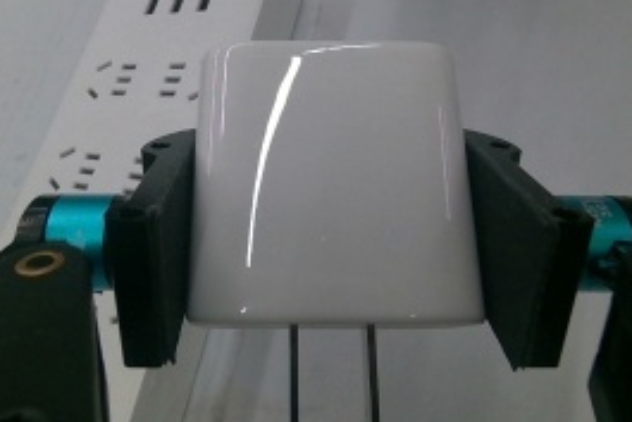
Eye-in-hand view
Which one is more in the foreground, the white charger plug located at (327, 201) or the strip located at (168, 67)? The white charger plug.
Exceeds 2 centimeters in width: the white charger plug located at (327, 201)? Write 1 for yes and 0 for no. 1
